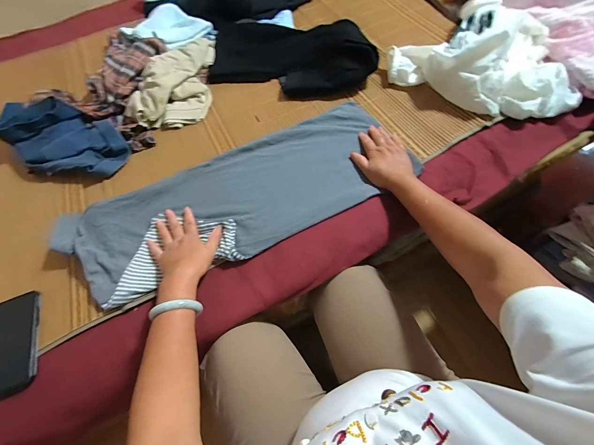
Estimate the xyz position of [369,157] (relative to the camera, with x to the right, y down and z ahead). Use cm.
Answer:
(15.5, -13.9, 57.0)

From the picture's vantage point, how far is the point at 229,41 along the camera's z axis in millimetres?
778

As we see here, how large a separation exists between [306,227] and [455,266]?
0.828ft

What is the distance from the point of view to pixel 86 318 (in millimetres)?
467

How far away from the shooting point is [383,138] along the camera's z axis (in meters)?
0.585

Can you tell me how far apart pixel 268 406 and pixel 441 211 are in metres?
0.413

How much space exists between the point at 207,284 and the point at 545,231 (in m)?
0.650

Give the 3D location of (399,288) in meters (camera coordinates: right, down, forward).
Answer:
(0.333, 0.213, 0.865)

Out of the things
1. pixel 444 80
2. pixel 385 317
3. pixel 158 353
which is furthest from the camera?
pixel 444 80

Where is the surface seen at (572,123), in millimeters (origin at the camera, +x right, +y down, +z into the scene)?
(567, -204, 551)

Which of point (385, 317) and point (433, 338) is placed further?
point (433, 338)

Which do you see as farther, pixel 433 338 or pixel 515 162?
pixel 433 338

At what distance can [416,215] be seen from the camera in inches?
18.03

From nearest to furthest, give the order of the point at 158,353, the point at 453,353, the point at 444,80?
1. the point at 158,353
2. the point at 444,80
3. the point at 453,353

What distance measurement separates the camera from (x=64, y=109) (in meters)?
0.636

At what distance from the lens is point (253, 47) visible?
2.403 feet

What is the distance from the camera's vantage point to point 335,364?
0.500 meters

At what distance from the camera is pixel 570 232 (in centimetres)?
48.9

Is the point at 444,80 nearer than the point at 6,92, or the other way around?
the point at 444,80

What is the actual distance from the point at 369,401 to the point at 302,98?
0.655 m

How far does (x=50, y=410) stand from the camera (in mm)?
425

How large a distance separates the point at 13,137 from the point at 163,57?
1.287 ft

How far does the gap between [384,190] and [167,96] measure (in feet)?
1.874
